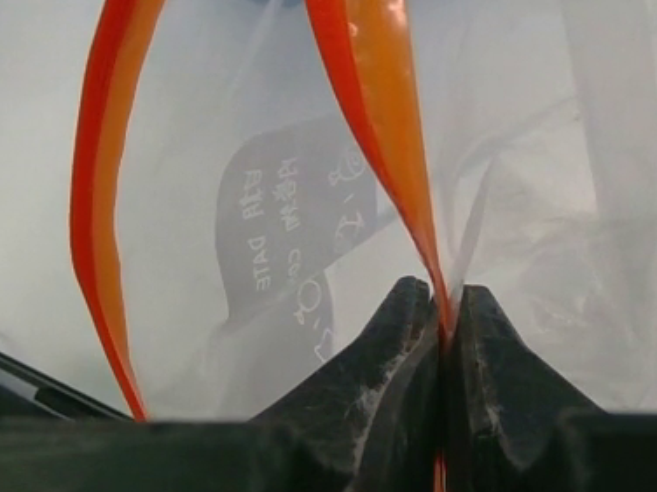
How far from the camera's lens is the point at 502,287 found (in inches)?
14.61

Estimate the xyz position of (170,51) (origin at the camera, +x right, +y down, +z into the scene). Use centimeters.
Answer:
(-10.0, -12.7, 50.7)

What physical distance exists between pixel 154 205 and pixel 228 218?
61 mm

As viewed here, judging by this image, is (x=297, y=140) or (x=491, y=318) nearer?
(x=491, y=318)

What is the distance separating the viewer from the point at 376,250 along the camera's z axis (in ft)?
1.393

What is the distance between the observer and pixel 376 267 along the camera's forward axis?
42.2cm

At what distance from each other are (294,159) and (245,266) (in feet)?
0.235

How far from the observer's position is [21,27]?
24.19 inches

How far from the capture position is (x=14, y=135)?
592mm

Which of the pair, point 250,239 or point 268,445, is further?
point 250,239

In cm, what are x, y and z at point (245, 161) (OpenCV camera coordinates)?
(-5.0, -5.4, 49.0)

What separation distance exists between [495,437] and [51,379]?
0.496 m

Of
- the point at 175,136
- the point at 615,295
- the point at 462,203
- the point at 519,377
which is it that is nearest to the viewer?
the point at 519,377

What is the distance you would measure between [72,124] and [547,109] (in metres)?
0.346

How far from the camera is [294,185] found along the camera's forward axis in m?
0.467

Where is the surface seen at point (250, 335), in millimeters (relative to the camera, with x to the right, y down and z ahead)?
(-44, 53, 466)

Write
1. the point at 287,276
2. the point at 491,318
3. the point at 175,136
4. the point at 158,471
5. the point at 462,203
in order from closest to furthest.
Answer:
the point at 158,471 < the point at 491,318 < the point at 462,203 < the point at 287,276 < the point at 175,136

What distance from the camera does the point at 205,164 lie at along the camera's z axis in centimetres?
50.4

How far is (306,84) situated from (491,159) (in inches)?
5.45

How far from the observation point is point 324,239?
1.470ft

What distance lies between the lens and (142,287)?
20.56 inches

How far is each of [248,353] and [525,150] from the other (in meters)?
0.203
